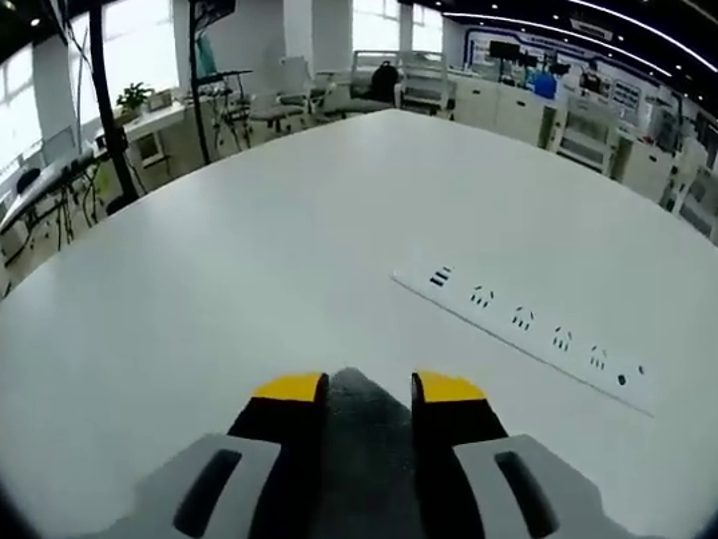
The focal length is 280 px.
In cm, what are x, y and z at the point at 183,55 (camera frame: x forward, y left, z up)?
(255.9, 255.5, 299.7)

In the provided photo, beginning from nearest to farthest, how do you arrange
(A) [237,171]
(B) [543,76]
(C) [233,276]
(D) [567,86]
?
1. (C) [233,276]
2. (A) [237,171]
3. (D) [567,86]
4. (B) [543,76]

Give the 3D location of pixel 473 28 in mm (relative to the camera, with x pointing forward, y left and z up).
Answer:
(4678, -2920, 5970)

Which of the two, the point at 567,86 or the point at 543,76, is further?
the point at 543,76

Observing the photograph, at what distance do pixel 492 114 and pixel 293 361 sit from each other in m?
2.47

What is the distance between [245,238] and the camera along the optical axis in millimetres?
299

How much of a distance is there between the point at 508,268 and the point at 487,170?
0.26 m

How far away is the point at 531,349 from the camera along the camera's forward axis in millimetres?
187

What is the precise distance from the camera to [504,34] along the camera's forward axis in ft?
13.99

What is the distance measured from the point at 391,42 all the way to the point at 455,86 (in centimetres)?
382.4

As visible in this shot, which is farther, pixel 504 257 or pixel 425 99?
pixel 425 99

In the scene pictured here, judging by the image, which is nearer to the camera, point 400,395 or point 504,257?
point 400,395

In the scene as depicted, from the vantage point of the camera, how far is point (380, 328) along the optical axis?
0.21 m

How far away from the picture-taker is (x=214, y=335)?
20.5 centimetres

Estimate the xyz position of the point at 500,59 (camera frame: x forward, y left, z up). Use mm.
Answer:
(3748, -2730, 3941)

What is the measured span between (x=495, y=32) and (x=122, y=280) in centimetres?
793.0

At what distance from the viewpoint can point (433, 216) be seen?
0.33m

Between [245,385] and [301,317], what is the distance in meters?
0.07

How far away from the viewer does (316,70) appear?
10.683 ft

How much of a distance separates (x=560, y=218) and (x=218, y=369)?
0.44 m

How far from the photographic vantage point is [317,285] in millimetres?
247

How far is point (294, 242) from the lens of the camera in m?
0.29

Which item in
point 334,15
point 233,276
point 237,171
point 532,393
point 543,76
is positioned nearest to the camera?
point 532,393
